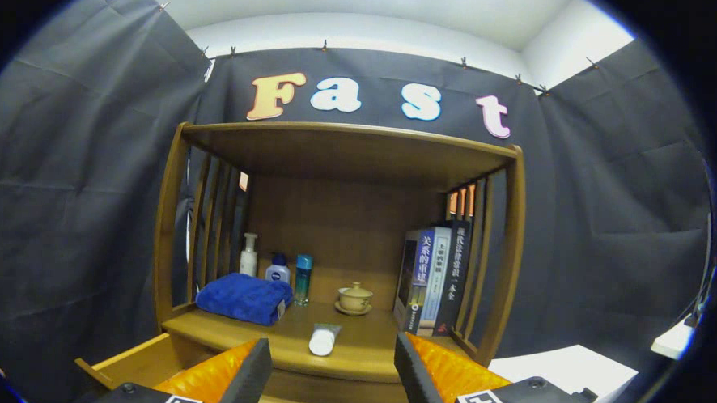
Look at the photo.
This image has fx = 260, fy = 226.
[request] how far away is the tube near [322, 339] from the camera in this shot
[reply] It's roughly 36.3 centimeters from the lens.
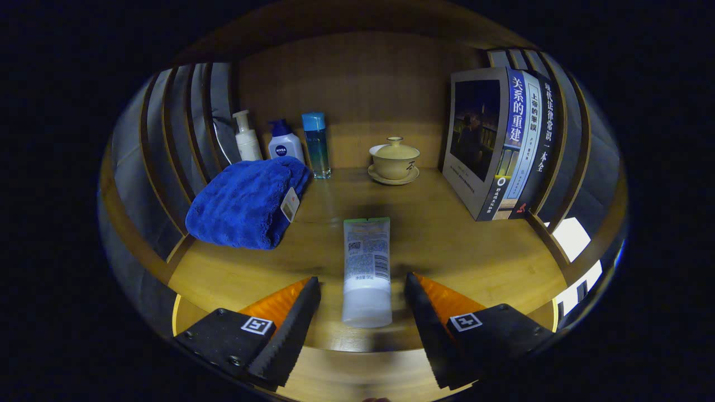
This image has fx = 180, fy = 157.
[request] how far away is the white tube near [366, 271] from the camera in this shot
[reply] It's roughly 14.1 centimeters from the lens.
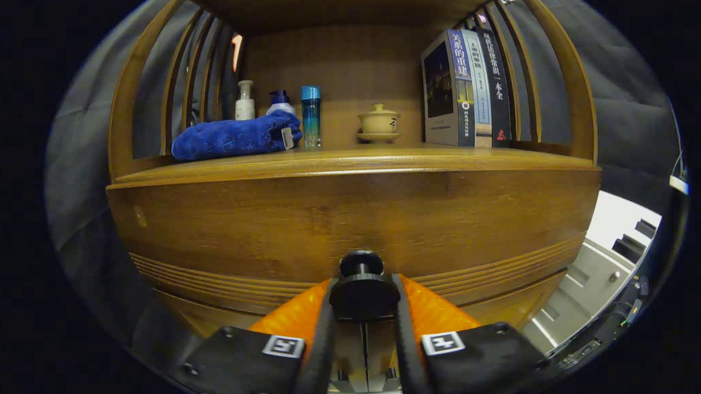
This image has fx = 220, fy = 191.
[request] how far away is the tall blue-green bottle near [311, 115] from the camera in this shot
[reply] It's roughly 42.6 centimeters from the lens.
